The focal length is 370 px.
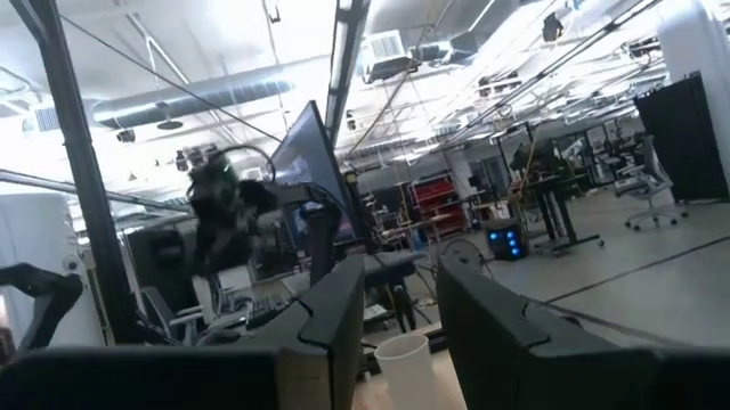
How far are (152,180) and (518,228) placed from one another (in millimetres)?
4482

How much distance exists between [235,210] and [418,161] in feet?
16.115

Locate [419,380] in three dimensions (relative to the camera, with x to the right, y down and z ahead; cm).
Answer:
(7.7, 24.8, 52.4)

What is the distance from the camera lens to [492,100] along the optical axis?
5.461m

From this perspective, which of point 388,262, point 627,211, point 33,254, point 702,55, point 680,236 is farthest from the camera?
point 627,211

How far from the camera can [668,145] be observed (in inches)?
184.48

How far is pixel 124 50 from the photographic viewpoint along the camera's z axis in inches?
124.68

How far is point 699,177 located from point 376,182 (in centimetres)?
402.9

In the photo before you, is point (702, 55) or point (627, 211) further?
point (627, 211)

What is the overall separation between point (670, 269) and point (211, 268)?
12.437ft

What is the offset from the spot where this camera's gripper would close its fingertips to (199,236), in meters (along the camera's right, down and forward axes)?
(-0.249, 0.024, 0.419)

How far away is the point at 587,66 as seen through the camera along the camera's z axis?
5.265 meters

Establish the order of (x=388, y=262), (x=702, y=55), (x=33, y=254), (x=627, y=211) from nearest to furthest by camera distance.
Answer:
1. (x=388, y=262)
2. (x=33, y=254)
3. (x=702, y=55)
4. (x=627, y=211)

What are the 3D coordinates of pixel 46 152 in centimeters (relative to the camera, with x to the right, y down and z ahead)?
(-299.4, -51.5, 343.5)

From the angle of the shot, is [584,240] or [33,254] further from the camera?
[584,240]

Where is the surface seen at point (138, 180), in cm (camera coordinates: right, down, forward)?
(-258.5, -30.1, 418.8)

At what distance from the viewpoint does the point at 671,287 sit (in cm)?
273.0

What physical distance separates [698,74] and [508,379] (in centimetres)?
633.8

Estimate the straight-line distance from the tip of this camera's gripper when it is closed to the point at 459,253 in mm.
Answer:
4660

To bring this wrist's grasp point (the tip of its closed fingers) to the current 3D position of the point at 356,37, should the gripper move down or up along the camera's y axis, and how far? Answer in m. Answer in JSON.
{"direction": "up", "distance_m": 1.144}

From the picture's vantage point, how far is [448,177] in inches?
208.42

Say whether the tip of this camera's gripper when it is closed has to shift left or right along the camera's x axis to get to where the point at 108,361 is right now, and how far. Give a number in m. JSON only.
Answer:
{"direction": "left", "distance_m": 0.035}

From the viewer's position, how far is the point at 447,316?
9.4 centimetres

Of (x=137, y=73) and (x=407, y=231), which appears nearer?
(x=137, y=73)

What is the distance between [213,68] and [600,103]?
524.2 centimetres

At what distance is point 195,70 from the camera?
11.999ft

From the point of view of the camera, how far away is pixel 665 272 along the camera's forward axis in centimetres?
303.7
